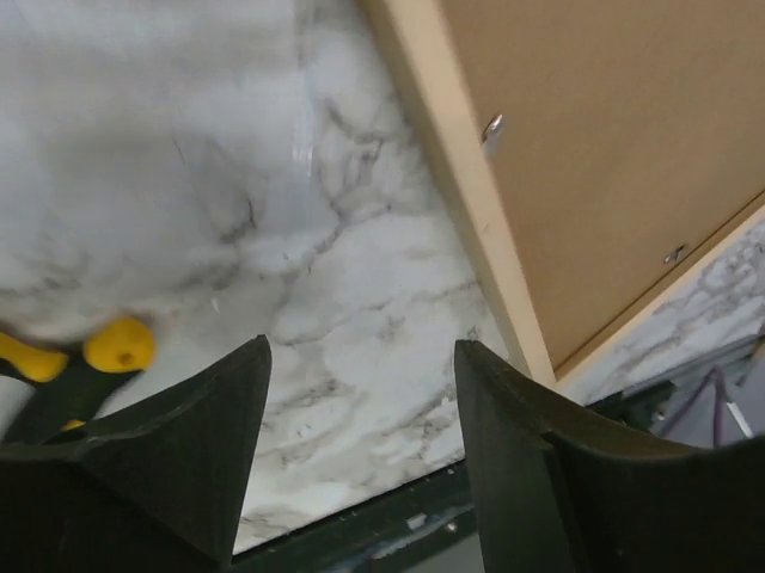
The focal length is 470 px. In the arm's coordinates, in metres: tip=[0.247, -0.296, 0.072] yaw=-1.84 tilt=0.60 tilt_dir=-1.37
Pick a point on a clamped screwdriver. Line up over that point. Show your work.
Clamped screwdriver: pixel (75, 379)
Going straight down, the gripper lands at: (299, 273)
Offset right in the image ≈ -0.082 m
Offset up in the image ≈ -0.006 m
Image right, in the arm's axes = (cos(yaw), sin(yaw)) = (cos(-1.84), sin(-1.84)) = (-0.266, -0.964)
Image up, in the arm's axes = (-sin(yaw), cos(yaw)) = (0.964, -0.266)
Move = offset right × image right + offset up × image up = -0.082 × (-0.266, -0.964) + (-0.006) × (0.964, -0.266) = (0.016, 0.081) m
Goal = tip + move = (0.247, -0.296) + (0.016, 0.081) = (0.263, -0.215) m
Length of the move = √(0.016² + 0.081²) = 0.083 m
Already lined up (within 0.02 m)? 0.083 ≥ 0.02, so no
